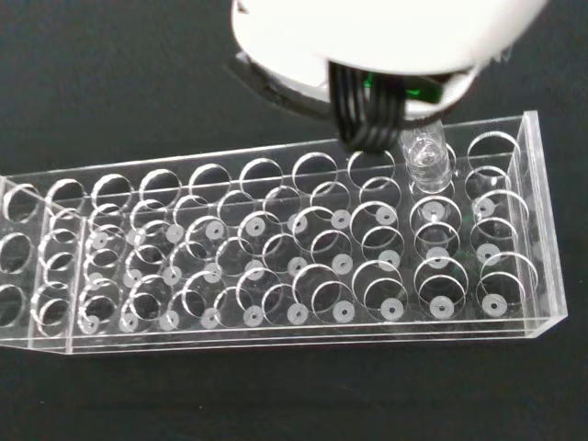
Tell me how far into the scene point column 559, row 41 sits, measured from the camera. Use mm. 299 millimetres
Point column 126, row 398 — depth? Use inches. 12.0 inches
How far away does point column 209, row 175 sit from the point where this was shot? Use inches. 11.4 inches
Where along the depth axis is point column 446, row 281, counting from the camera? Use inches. 10.8 inches
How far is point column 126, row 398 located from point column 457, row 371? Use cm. 17.3 centimetres
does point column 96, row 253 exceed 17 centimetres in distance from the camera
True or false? true
